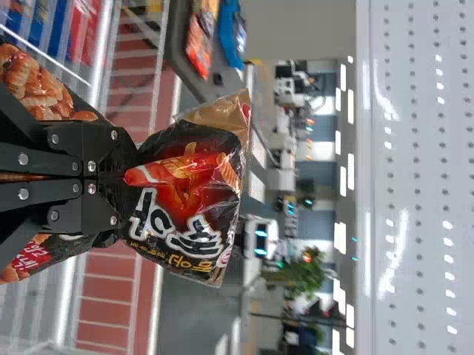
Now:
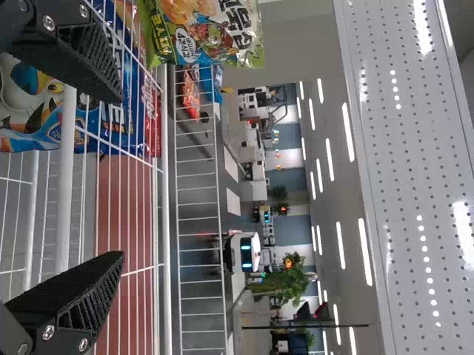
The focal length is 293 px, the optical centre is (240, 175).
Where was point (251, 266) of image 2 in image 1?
[264, 253]
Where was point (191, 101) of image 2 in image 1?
[197, 53]
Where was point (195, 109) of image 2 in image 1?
[203, 66]
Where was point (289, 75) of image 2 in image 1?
[323, 49]
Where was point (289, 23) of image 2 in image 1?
out of view
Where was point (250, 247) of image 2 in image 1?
[265, 233]
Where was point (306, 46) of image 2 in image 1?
[346, 14]
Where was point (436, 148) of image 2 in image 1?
out of view
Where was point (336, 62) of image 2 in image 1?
hidden
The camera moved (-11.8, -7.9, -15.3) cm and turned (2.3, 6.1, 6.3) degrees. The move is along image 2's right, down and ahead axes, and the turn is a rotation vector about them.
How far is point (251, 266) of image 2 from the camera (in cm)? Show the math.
In image 1: (264, 253)
Lens distortion: small
With the camera's turn undone = (264, 253) rotated by (-2.3, -6.1, -6.3) degrees = (242, 264)
Shift in x = 242 - 251 = -9 px, too small to triangulate
Depth ≈ 422.9 cm
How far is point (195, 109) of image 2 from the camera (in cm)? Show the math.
In image 1: (203, 66)
Lens distortion: small
With the camera's turn undone = (203, 66) rotated by (-2.3, -6.1, -6.3) degrees = (160, 83)
Shift in x = 160 - 195 = -35 px
Pixels from centre = 160 - 240 = -80 px
Depth = (focal length · move right - pixels from centre · move ahead) / shift = (293 · (-11.8) - (-80) · (-15.3)) / (-35) = (-3457.4 - 1224) / (-35) = -4681.4 / (-35) = 133.8 cm
